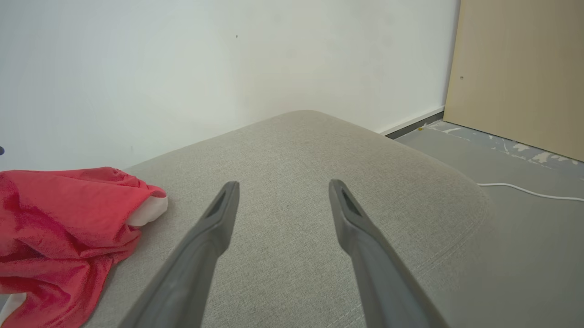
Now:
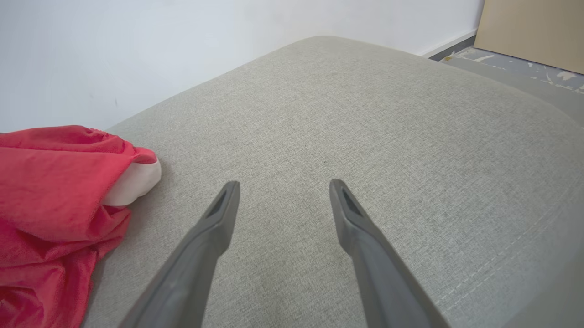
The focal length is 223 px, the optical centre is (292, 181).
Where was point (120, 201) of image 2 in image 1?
[136, 222]
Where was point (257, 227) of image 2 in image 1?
[232, 248]
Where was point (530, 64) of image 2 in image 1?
[490, 137]
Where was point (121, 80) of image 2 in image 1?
[142, 130]
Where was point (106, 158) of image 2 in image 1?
[135, 192]
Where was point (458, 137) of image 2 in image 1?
[382, 194]
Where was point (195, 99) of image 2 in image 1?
[201, 152]
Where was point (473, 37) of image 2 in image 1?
[442, 112]
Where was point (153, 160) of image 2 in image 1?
[164, 195]
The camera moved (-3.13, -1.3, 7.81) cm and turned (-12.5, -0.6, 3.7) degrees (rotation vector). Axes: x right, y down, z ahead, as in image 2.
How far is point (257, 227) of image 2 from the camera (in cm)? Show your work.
In image 1: (232, 248)
Lens distortion: small
With the camera's turn undone = (232, 248) rotated by (12.5, 0.6, -3.7) degrees = (240, 201)
Disparity in y = 201 − 227 = -26 px
Pixels from centre = 201 − 181 = 20 px
Depth = (focal length × move down − pixels from centre × move ahead) ÷ disparity = (223 × (-1.3) − 20 × 7.81) ÷ (-26) = (-289.9 − 156.2) ÷ (-26) = -446.1 ÷ (-26) = 17.2 cm
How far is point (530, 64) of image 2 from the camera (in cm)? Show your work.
In image 1: (490, 137)
Lens distortion: too large to triangulate
Depth ≈ 68.6 cm
